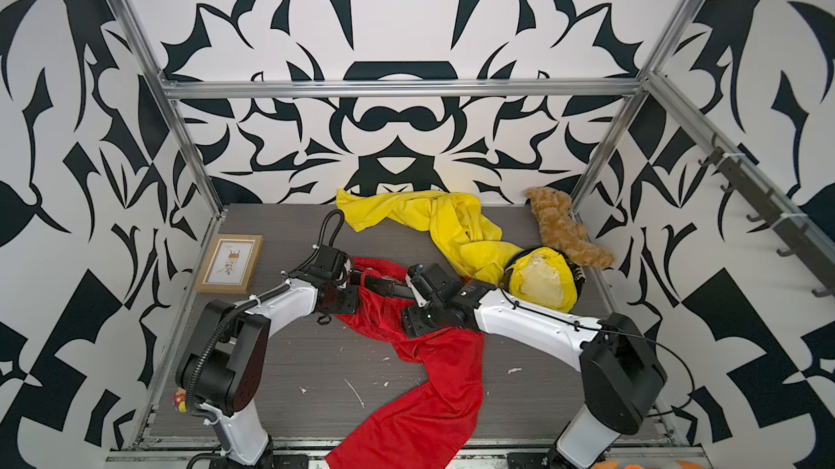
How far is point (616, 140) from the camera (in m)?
1.044
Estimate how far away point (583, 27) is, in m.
0.845
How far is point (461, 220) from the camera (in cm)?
113.4
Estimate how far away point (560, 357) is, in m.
0.515
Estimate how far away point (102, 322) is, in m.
0.774
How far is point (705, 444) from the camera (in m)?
0.780
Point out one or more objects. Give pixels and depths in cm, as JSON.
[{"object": "brown teddy bear", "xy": [559, 228], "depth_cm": 106.9}, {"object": "black belt on yellow trousers", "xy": [579, 276], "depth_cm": 102.7}, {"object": "wooden framed picture", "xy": [232, 263], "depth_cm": 106.6}]
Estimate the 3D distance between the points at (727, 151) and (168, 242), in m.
1.255
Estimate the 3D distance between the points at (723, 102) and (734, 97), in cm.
2.9
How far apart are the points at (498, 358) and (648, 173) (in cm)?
59.2
